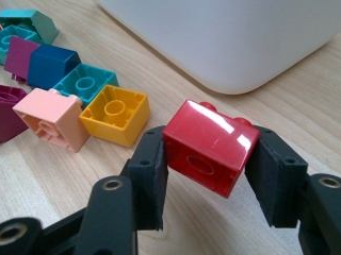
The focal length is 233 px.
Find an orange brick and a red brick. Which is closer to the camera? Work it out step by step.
Orange brick: pixel (115, 114), depth: about 14.2 cm
Red brick: pixel (210, 146), depth: about 8.1 cm
Compare the depths: 8.1 < 14.2
Closer: red brick
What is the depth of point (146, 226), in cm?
7.5
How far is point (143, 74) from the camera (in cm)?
20.0
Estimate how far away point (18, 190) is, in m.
0.136
